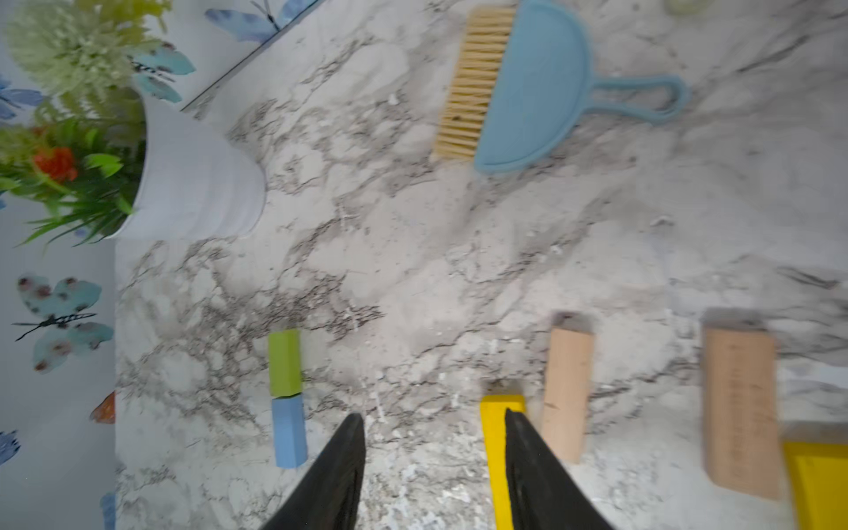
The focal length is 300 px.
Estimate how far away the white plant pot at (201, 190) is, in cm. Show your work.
Actual size ≈ 11.6 cm
Opposite edges: (142, 171), (264, 203)
Size in pixels = √((264 − 142)² + (203 − 171)²) = 126 px
Depth = focal length × actual size / size in pixels = 300 × 11.6 / 126 = 27.6 cm
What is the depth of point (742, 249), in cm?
16.7
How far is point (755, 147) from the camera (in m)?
0.167
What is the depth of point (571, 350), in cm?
18.8
